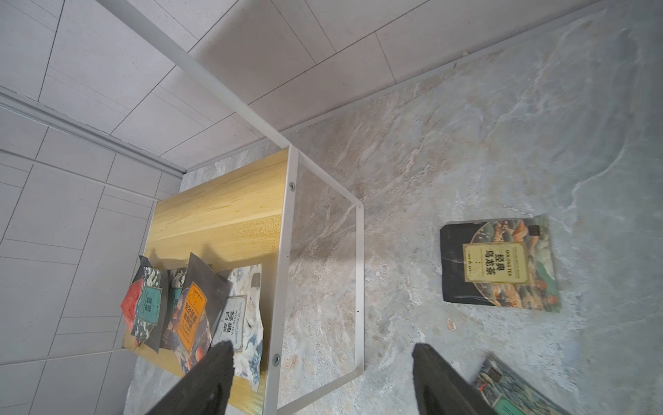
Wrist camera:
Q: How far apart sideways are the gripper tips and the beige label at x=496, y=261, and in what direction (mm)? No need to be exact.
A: 175 to the right
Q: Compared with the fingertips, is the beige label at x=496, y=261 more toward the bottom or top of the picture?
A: top
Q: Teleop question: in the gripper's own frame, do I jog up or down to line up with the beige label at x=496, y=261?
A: down
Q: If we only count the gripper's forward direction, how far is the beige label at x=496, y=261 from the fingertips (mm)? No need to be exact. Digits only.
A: 131
